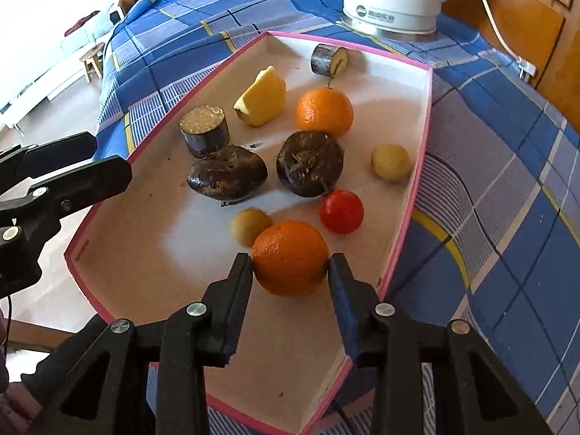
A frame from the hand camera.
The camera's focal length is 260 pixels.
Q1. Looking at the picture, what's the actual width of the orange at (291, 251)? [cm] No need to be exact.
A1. 4 cm.

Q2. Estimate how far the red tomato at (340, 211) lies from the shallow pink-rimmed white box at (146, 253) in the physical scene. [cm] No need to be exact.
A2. 13 cm.

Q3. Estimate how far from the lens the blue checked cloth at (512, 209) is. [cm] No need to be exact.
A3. 16 cm.

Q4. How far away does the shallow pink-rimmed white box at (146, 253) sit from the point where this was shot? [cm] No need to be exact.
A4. 16 cm.

